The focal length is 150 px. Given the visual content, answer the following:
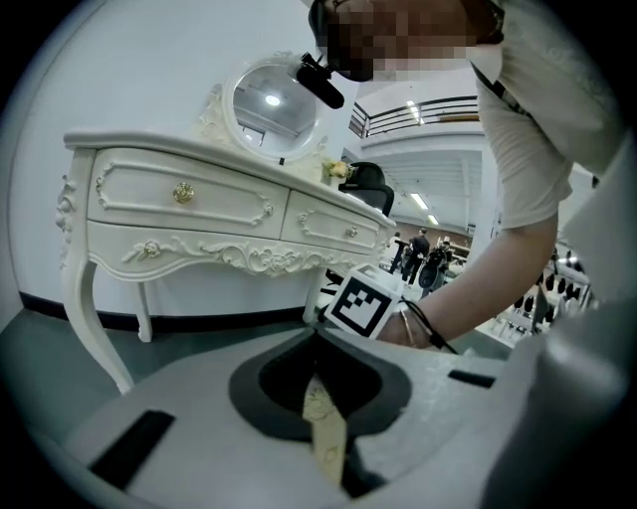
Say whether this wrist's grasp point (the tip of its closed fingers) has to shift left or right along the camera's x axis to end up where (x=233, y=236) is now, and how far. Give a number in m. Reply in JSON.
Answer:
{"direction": "left", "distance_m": 0.176}

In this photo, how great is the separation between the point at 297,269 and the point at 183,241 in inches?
10.34

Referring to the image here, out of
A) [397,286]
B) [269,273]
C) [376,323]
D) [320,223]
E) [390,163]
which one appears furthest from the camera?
[390,163]

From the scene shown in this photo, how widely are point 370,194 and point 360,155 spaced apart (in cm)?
288.4

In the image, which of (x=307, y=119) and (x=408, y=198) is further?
(x=408, y=198)

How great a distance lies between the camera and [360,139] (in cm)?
284.6

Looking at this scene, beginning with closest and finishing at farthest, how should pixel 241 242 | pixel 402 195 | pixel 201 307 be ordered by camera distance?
1. pixel 241 242
2. pixel 201 307
3. pixel 402 195

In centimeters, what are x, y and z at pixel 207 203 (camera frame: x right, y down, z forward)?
(-19.6, -9.3, 22.5)

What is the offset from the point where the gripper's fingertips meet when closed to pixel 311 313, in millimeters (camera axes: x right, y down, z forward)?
(-54, 358, 899)

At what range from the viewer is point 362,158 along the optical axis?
9.623 feet

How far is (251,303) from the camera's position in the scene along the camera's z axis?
80.4cm

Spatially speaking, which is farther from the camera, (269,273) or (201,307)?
(201,307)

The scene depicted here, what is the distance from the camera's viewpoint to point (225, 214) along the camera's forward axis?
25.4cm

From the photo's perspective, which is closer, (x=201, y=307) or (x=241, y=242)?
(x=241, y=242)

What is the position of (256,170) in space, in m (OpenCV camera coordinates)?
(-0.116, -0.161, 0.252)

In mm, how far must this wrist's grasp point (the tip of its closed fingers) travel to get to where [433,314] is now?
145

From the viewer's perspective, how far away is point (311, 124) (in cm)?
69.5

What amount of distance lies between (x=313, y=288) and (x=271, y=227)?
0.701m

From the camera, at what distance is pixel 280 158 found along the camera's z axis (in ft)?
2.005

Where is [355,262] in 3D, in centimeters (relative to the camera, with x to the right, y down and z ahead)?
(13.0, 2.7, 50.1)

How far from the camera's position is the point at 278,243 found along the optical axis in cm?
34.4

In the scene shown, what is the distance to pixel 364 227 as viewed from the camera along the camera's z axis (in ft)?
1.555

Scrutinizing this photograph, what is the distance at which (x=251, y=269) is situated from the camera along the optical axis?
31.5 cm

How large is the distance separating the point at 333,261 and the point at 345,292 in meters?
0.286

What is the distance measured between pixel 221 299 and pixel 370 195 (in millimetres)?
1040

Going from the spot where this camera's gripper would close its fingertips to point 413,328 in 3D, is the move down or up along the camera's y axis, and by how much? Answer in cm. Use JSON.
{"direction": "down", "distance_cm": 3.9}

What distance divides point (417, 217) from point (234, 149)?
617.0cm
